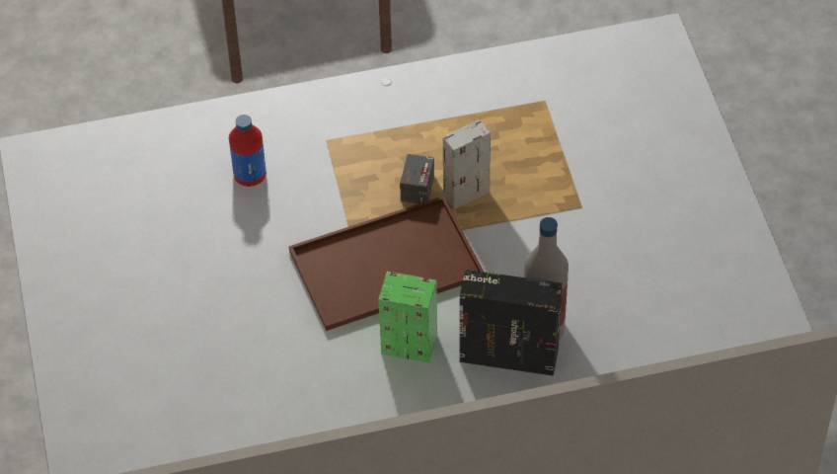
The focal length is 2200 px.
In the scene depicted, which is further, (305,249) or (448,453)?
(305,249)

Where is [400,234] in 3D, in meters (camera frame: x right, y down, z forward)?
(-0.034, -0.005, 4.055)

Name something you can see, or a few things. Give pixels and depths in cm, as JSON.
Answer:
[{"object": "tray", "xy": [376, 249], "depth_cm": 403.5}]

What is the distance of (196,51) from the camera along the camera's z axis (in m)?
5.488

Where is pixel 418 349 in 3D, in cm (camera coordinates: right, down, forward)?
(-0.1, 19.7, 385.8)

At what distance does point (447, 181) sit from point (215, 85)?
1497mm

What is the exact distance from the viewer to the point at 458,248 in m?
4.033

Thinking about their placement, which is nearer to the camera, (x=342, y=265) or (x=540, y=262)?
(x=540, y=262)

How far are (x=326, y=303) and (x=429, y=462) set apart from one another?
388 millimetres

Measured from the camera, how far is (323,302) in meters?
3.963

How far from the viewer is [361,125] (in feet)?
13.856

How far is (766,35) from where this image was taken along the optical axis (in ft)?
18.016

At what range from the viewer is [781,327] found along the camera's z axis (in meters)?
3.919

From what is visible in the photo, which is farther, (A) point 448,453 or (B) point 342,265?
(B) point 342,265

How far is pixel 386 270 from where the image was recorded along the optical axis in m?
4.005

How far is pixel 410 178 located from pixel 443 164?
7.6 cm

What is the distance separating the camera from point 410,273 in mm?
4000

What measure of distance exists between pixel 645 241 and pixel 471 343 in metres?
0.426
